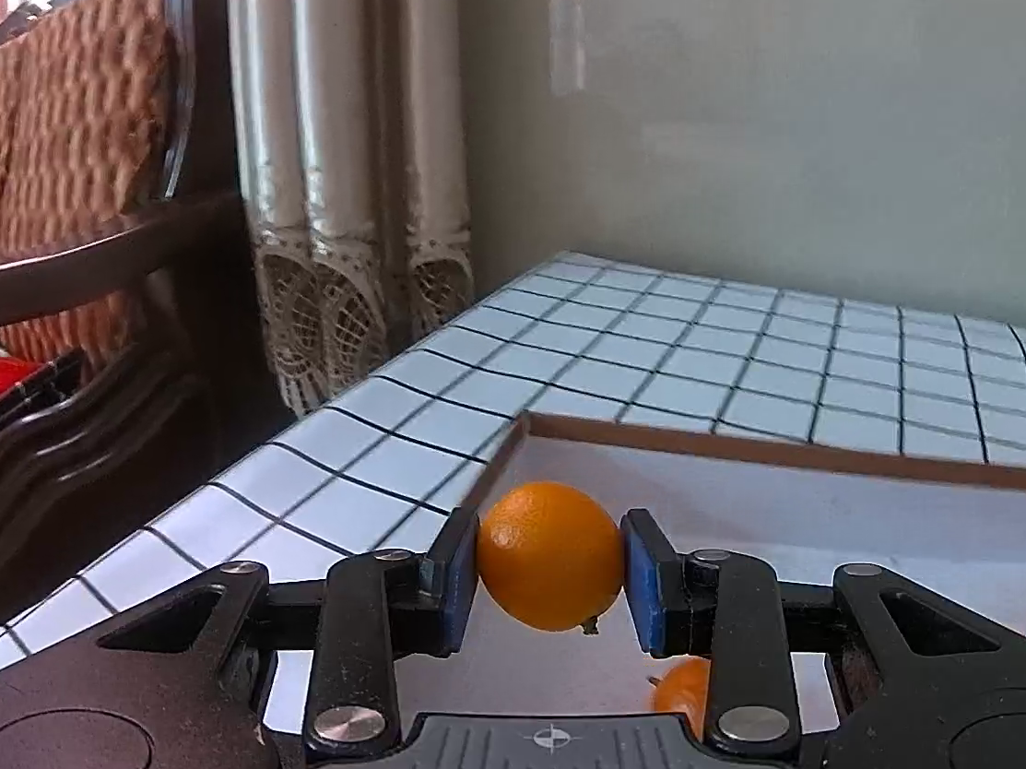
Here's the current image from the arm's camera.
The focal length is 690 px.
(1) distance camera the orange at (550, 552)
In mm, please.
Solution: The orange at (550, 552) sits about 133 millimetres away.
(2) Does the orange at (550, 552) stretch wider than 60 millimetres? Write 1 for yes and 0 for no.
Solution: 0
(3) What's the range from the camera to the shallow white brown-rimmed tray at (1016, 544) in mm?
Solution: It's roughly 218 millimetres from the lens.
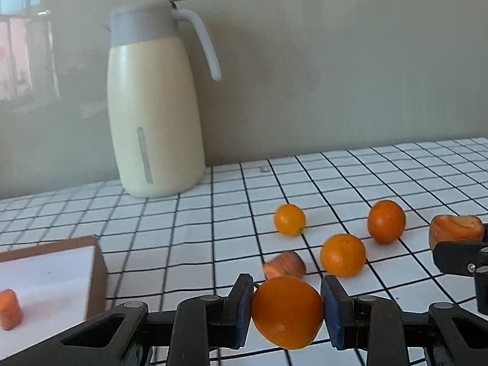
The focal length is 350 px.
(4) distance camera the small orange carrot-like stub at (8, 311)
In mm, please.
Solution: The small orange carrot-like stub at (8, 311) sits about 219 millimetres away.
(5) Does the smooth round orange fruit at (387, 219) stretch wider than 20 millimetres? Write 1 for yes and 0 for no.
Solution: 1
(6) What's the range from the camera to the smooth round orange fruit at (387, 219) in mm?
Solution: It's roughly 326 millimetres from the lens.
